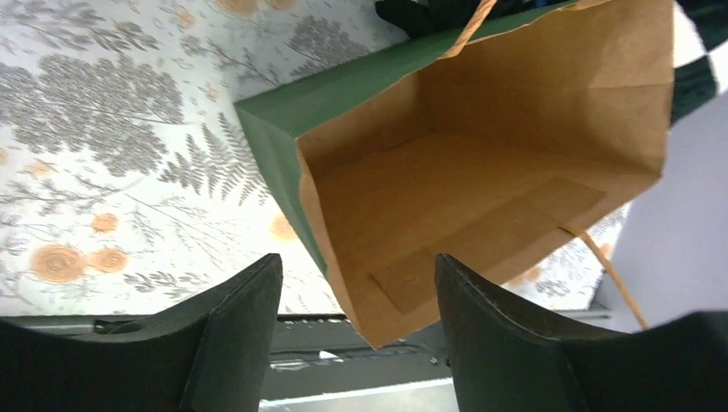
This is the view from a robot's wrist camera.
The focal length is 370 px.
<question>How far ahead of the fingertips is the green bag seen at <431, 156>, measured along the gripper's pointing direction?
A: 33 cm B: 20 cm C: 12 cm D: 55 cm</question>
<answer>B</answer>
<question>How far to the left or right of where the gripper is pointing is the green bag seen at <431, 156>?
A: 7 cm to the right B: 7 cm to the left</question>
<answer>A</answer>
